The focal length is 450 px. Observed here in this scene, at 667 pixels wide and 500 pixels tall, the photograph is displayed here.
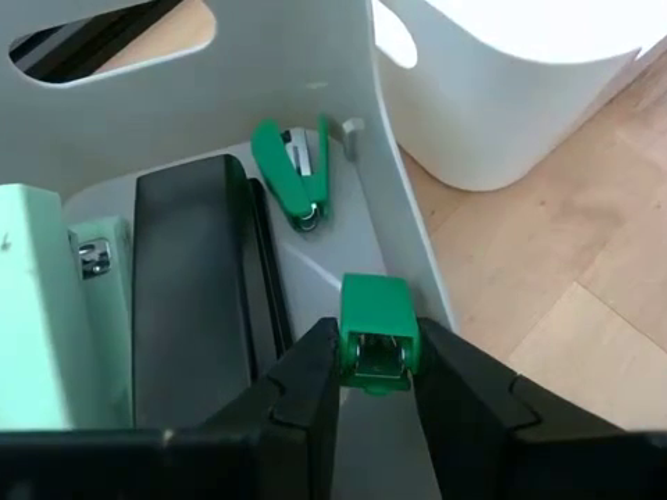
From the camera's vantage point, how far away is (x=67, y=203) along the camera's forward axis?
165 millimetres

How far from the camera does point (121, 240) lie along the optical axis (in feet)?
0.500

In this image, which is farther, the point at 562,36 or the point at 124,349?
the point at 562,36

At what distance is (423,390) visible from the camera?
9.4cm

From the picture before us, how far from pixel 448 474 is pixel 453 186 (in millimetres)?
110

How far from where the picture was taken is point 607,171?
0.538 ft

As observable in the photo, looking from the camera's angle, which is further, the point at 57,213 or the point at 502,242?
the point at 502,242

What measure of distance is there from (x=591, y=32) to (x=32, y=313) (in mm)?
218

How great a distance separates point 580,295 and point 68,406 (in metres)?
0.154

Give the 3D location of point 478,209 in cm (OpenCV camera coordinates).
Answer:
(5.3, -1.5, 16.4)

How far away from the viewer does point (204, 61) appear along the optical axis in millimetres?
134

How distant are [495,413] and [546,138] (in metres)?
0.097

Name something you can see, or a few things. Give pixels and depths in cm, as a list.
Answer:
- green stapler remover [377,321]: 9.9 cm
- white bin [537,70]: 9.3 cm
- grey bin [92,124]: 14.2 cm
- mint stapler [2,306]: 10.6 cm
- black stapler [195,290]: 10.9 cm

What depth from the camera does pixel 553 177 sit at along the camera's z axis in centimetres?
16.5

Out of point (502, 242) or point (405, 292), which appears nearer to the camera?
point (405, 292)

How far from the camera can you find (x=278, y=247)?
6.40 inches

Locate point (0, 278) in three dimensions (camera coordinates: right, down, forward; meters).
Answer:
(-0.081, 0.007, 0.108)

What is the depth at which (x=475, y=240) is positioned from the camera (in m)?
0.160
